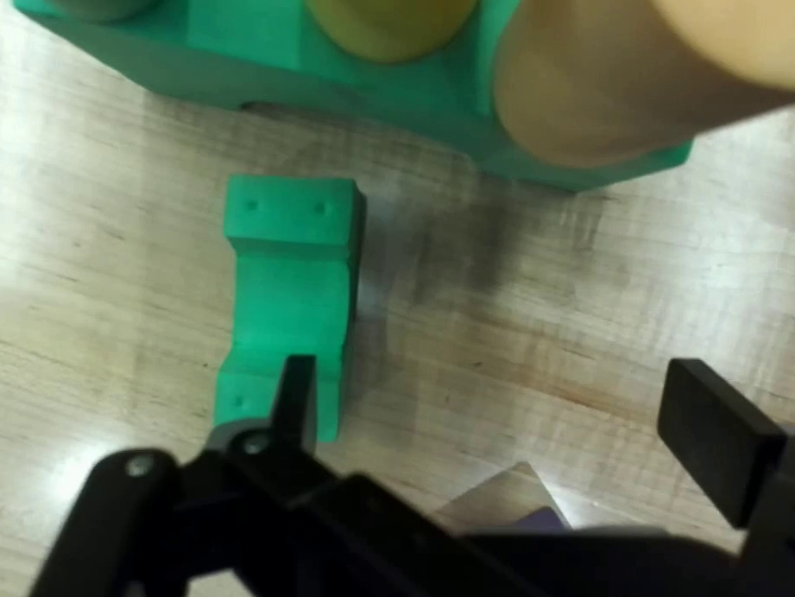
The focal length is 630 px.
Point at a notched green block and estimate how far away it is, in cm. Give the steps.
Location: (292, 295)
Edges: (233, 302), (353, 312)
Apparent size = sqrt((353 - 233)**2 + (312 - 302)**2) = 120 px
Actual size ~ 3.8 cm
Depth = focal length * actual size / apparent size = 630 * 3.8 / 120 = 19.9 cm
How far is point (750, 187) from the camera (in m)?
0.210
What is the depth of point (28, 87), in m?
0.218
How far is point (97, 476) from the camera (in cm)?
10.3
